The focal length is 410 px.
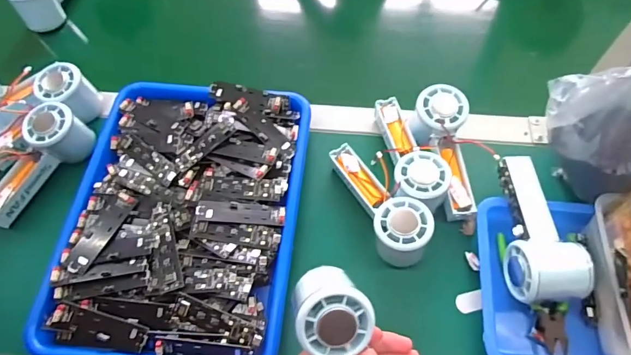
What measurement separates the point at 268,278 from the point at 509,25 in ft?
2.238

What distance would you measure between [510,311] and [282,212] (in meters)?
0.256

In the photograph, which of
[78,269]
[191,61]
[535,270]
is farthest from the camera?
[191,61]

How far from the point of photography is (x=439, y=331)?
16.72 inches

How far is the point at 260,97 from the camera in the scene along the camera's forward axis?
0.510m

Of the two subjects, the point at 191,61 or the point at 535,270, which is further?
the point at 191,61

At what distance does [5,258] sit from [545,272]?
1.916 ft

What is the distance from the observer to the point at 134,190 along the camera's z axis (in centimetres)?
46.5

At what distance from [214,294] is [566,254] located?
338 millimetres

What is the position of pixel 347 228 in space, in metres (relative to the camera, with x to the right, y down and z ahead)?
(0.037, 0.059, 0.479)

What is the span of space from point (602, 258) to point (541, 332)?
3.59 inches

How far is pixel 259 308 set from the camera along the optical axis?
0.422 metres

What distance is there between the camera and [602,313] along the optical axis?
0.394 m

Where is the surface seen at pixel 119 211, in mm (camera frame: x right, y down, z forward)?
(-212, 37, 445)

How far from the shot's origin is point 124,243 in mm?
436

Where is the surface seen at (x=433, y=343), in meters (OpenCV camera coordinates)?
(0.122, 0.171, 0.422)

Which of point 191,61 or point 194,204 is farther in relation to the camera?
point 191,61

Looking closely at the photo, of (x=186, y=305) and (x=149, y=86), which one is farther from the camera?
(x=149, y=86)

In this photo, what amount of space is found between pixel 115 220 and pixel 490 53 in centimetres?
75.2

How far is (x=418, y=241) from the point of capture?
40.1 cm

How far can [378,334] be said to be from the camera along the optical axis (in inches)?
13.38

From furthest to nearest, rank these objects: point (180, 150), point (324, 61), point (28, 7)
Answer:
point (324, 61)
point (28, 7)
point (180, 150)

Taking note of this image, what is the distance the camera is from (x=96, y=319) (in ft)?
1.306
